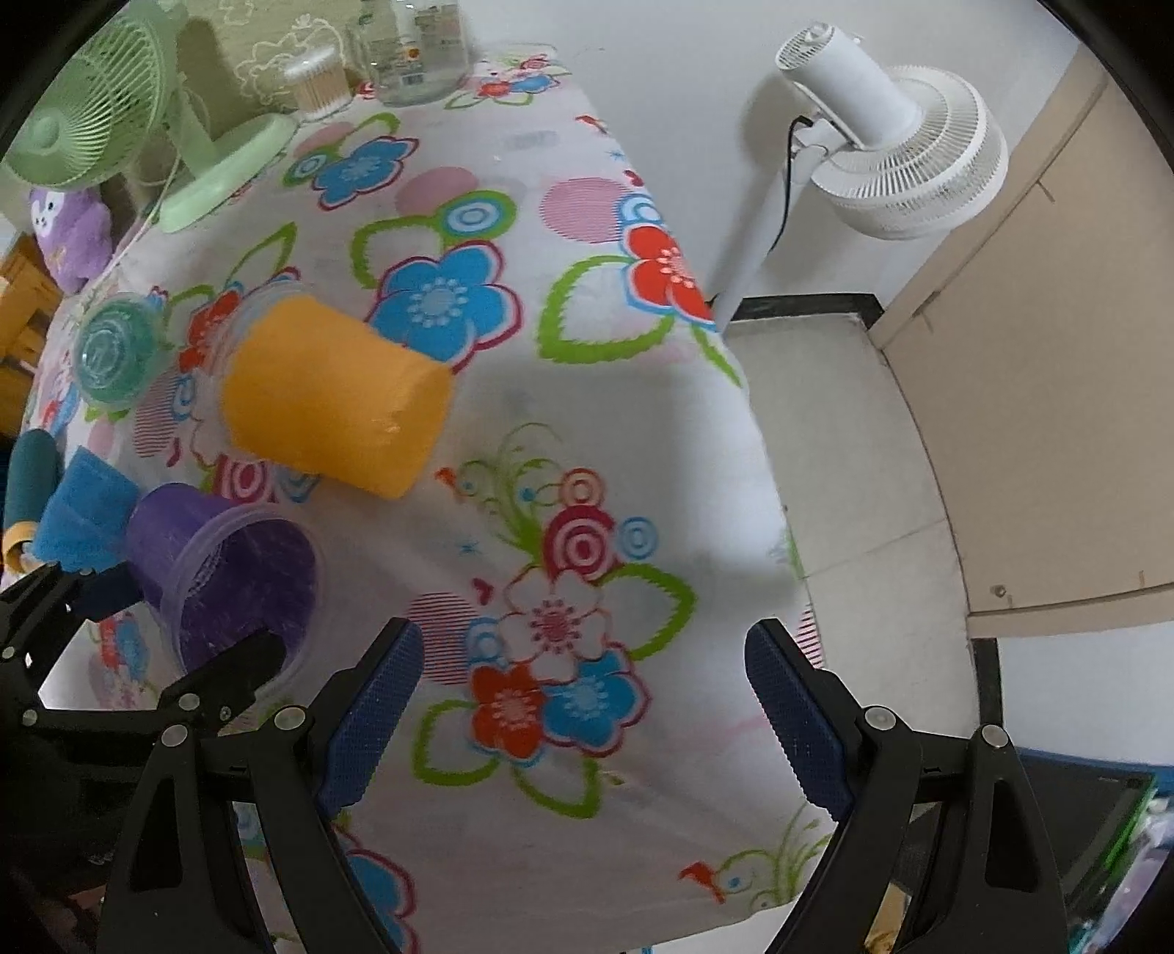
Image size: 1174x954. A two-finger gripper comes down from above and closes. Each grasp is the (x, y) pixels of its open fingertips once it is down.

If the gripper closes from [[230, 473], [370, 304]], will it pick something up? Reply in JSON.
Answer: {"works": true}

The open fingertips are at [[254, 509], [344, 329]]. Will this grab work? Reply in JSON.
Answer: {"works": false, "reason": "slips"}

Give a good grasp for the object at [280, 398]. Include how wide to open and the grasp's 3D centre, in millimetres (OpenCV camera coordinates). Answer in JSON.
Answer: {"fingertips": [[227, 457], [392, 317]], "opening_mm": 87, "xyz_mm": [-107, -44, 145]}

